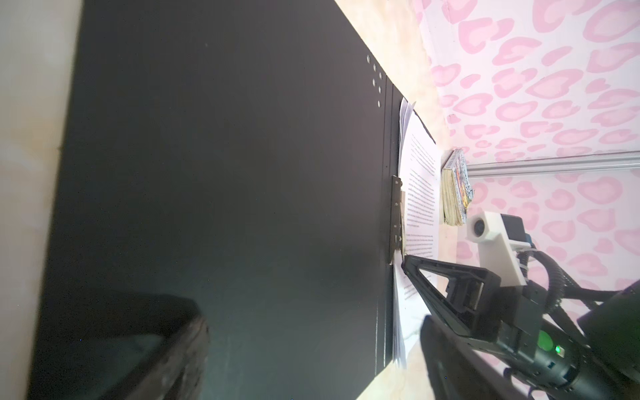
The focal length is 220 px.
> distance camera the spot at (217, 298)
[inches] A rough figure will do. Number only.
4
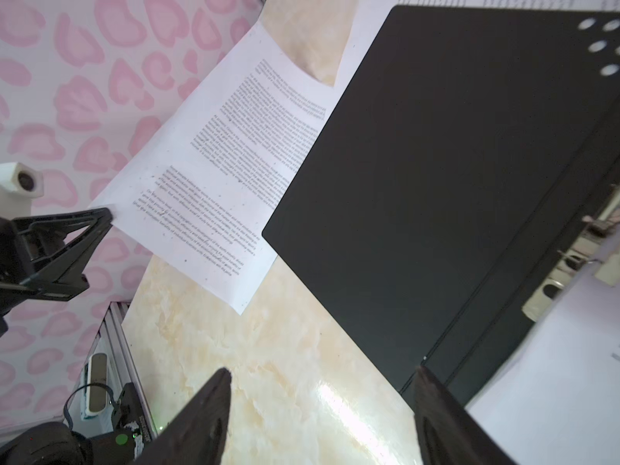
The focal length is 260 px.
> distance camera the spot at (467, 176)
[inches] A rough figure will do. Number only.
8
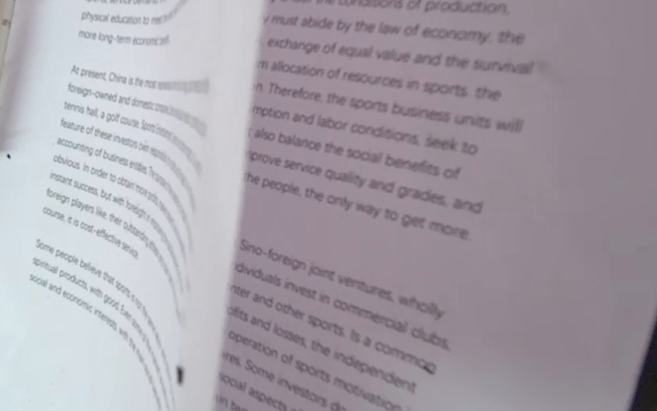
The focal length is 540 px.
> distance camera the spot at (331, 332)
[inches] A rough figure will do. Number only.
6
